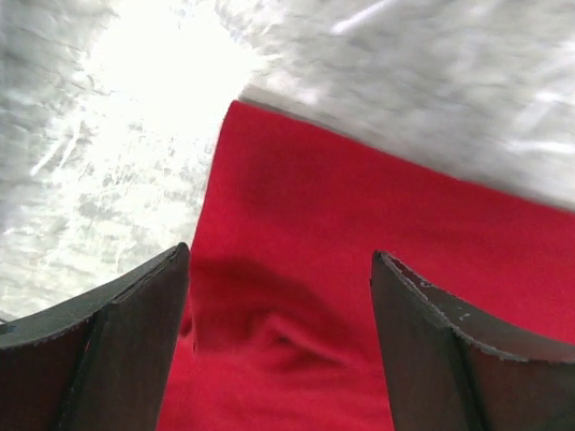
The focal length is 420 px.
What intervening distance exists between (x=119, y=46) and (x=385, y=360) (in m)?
0.149

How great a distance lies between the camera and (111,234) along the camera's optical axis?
0.684 feet

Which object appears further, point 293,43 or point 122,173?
point 122,173

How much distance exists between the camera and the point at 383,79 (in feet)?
0.524

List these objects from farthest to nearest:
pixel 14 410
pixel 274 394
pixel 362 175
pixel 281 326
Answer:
1. pixel 274 394
2. pixel 281 326
3. pixel 362 175
4. pixel 14 410

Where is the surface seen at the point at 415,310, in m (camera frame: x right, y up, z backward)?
(0.029, -0.021, -0.094)

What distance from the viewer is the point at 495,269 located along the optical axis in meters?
0.196

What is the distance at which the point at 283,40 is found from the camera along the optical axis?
0.156m

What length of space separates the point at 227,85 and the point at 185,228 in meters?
0.073

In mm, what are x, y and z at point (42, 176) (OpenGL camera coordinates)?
(-113, 18, -195)

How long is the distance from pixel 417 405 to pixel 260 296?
12.1cm

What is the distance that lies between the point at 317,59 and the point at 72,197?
0.429ft

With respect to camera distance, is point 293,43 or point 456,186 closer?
point 293,43

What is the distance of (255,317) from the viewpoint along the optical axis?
203 millimetres

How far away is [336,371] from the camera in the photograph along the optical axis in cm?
22.2

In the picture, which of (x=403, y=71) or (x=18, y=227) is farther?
(x=18, y=227)

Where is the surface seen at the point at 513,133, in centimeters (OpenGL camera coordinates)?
(9.1, 3.3, -16.6)

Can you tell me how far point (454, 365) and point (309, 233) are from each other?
0.408 feet

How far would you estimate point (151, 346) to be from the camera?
114 millimetres

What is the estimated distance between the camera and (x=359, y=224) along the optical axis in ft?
0.621

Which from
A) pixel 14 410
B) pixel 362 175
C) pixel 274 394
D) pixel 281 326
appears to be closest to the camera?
pixel 14 410

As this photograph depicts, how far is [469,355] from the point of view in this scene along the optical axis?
0.066 m

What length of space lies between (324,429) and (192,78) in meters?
0.223
